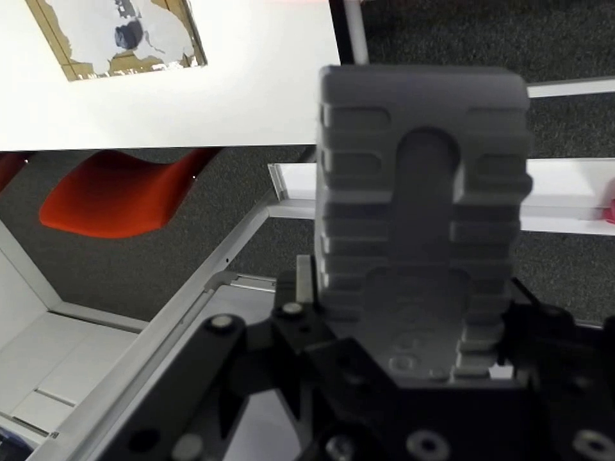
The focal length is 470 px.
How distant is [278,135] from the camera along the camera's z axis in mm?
632

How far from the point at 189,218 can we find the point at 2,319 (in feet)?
8.20

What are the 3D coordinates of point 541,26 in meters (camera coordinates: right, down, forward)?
(0.509, -0.444, 1.008)

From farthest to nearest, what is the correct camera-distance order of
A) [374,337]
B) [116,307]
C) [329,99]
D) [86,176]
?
1. [116,307]
2. [86,176]
3. [374,337]
4. [329,99]

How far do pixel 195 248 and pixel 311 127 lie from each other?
5.535 ft

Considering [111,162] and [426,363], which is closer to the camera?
[426,363]

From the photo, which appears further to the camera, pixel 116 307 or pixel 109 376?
pixel 116 307

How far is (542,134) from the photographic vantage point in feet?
3.73

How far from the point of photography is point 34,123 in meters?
0.85

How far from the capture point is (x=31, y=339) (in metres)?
3.62

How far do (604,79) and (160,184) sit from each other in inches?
40.96

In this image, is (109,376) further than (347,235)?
Yes

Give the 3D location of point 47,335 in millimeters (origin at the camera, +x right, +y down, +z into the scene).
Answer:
(-1987, 801, 3601)

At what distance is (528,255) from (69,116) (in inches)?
49.38

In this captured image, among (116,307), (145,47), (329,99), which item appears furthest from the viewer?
(116,307)

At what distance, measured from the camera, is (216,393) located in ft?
0.32

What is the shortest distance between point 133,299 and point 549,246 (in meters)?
2.31

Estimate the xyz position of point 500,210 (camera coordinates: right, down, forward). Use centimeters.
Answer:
(5.1, -0.5, 12.2)

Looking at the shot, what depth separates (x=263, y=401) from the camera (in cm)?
55.0

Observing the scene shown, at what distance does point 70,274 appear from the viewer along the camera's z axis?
2.98 metres

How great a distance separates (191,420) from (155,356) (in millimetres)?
623

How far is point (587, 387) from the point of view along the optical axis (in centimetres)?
9.2

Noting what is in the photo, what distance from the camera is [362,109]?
0.372 feet
